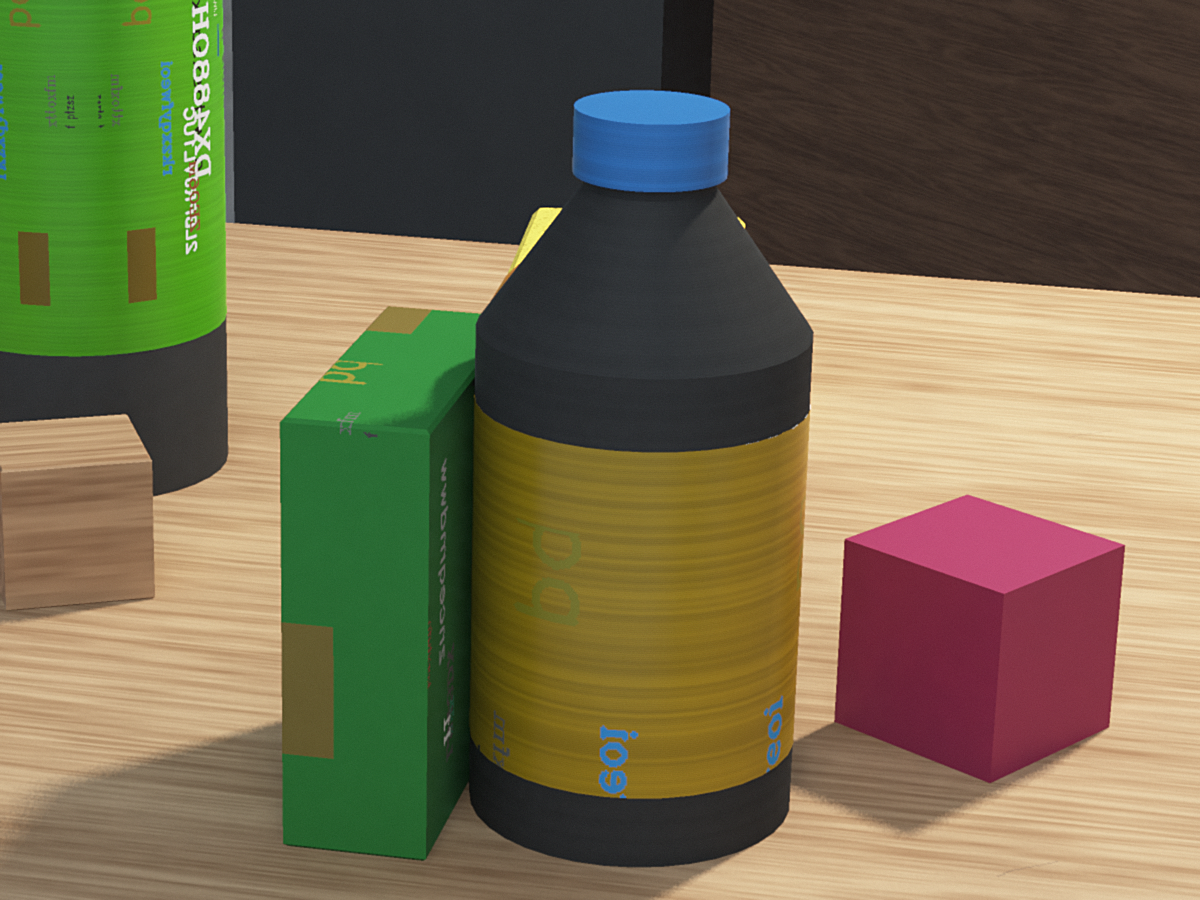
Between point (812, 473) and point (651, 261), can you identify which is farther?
point (812, 473)

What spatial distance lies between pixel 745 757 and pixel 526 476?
73 millimetres

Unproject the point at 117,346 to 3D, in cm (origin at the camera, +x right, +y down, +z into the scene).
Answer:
(-12.3, -2.6, 78.2)

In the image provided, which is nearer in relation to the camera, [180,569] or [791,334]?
[791,334]

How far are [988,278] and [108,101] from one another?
3.02 metres

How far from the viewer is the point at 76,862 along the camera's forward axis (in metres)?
0.60

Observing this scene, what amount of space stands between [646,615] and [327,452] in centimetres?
6.8

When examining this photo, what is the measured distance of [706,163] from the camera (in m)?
0.58

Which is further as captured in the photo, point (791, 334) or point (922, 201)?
point (922, 201)

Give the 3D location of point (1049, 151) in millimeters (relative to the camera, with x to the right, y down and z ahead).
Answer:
(528, -351, 3599)

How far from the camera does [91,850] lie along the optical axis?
60.5 centimetres

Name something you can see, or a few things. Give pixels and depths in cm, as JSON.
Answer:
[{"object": "bottle", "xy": [638, 509], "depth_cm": 58.0}, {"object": "box", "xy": [379, 589], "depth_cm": 58.7}]

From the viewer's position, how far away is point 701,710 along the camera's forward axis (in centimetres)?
59.6

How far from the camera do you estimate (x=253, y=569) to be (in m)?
0.75

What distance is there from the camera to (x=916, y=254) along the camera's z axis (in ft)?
12.54

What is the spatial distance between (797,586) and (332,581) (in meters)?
0.09

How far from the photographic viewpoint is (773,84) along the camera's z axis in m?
4.00

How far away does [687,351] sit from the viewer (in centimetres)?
57.4
